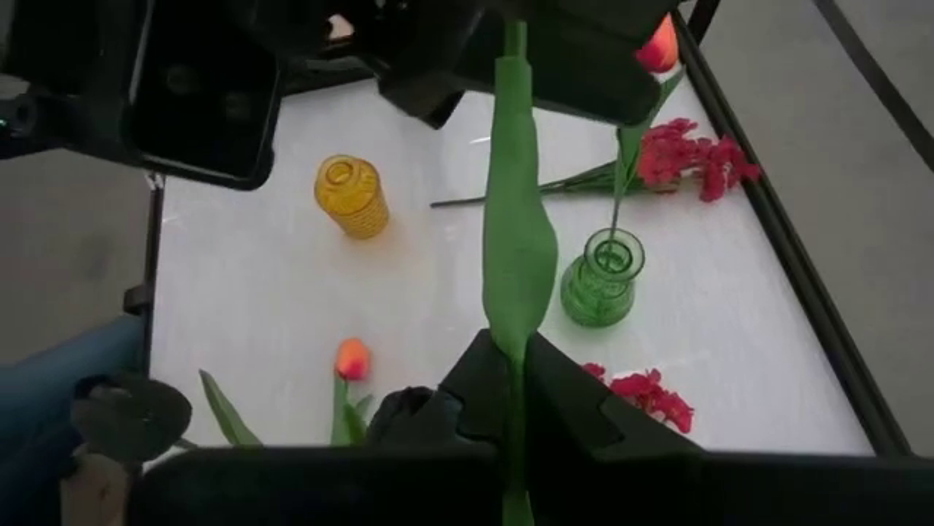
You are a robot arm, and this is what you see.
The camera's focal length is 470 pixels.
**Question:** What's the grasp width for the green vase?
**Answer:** 64 mm

